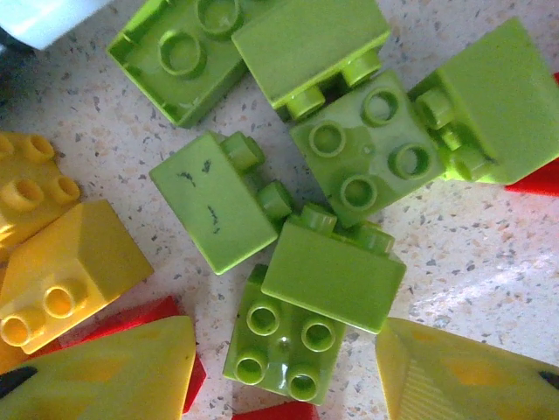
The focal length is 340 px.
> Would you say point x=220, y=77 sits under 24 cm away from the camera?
Yes.
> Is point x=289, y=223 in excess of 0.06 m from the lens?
Yes.
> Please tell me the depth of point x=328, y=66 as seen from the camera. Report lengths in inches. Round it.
I'd estimate 3 in.
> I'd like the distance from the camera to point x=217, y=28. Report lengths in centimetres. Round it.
The depth is 10 cm.
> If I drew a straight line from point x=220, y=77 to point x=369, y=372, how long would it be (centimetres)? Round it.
11 cm
